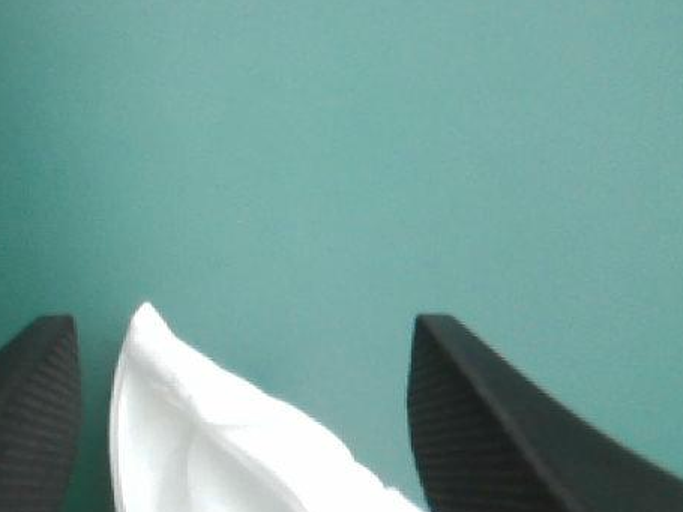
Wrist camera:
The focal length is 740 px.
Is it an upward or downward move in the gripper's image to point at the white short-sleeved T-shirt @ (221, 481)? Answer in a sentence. Seen from the hand camera, aiming at the white short-sleeved T-shirt @ (221, 481) calls for a shift down.
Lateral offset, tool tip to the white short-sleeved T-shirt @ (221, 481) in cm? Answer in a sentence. Relative to the jaws, the side-to-side position of the white short-sleeved T-shirt @ (221, 481) is 0.7cm left.
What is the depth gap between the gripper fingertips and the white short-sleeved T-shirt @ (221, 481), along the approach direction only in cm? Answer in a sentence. Along where the gripper points, the separation between its tips and the white short-sleeved T-shirt @ (221, 481) is 4.3cm.
